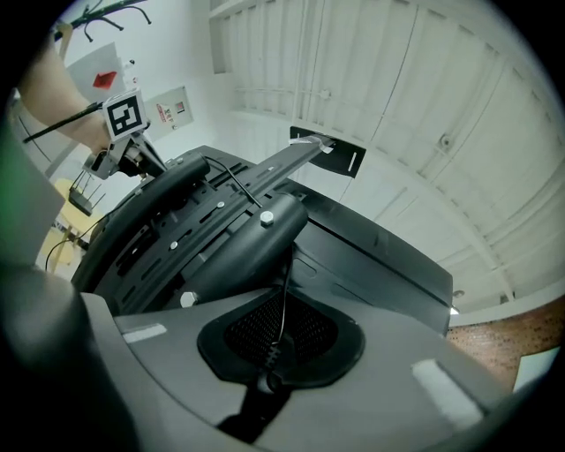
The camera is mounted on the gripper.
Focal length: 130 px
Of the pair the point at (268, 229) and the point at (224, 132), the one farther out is the point at (224, 132).
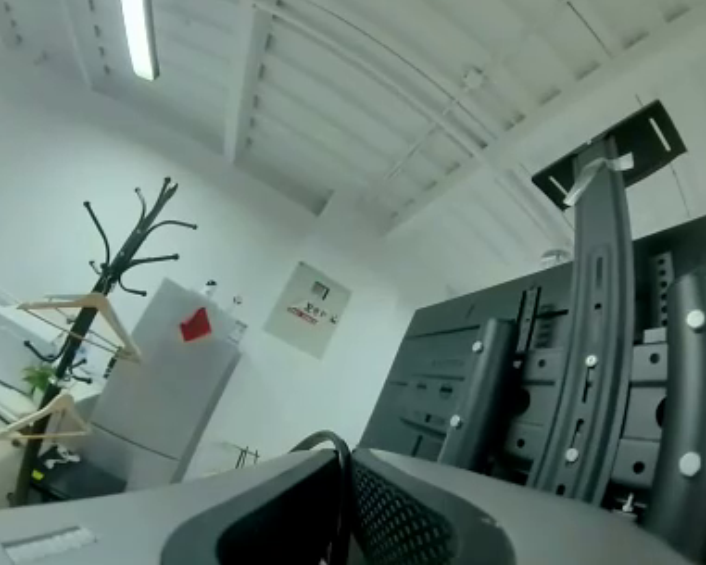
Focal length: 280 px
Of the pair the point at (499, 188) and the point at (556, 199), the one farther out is the point at (499, 188).
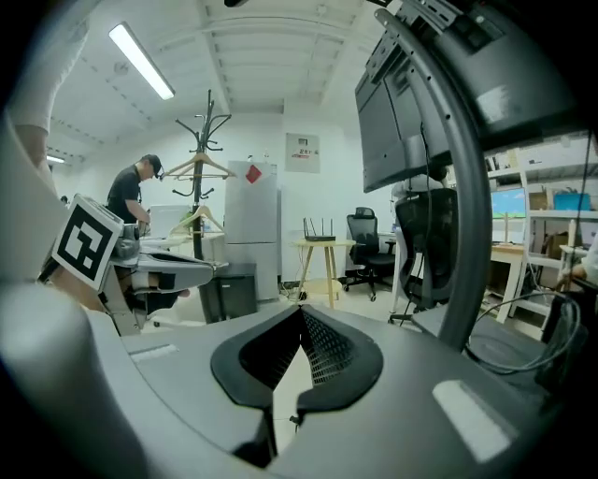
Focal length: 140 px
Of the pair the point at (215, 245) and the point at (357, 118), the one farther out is the point at (357, 118).
